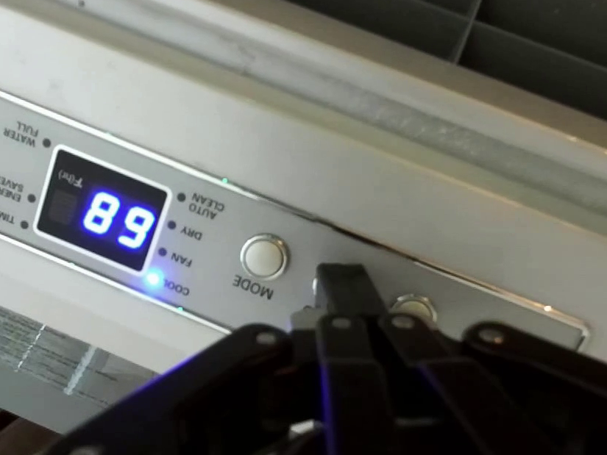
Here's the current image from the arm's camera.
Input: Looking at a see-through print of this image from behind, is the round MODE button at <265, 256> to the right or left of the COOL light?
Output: left
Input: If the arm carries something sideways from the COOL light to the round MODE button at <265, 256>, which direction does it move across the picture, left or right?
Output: right
